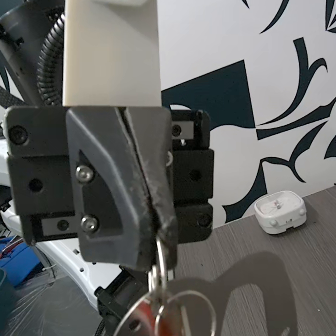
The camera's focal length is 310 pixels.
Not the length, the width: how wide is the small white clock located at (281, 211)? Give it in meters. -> 0.096 m.
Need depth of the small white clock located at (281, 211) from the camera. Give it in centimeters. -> 60.6 cm.
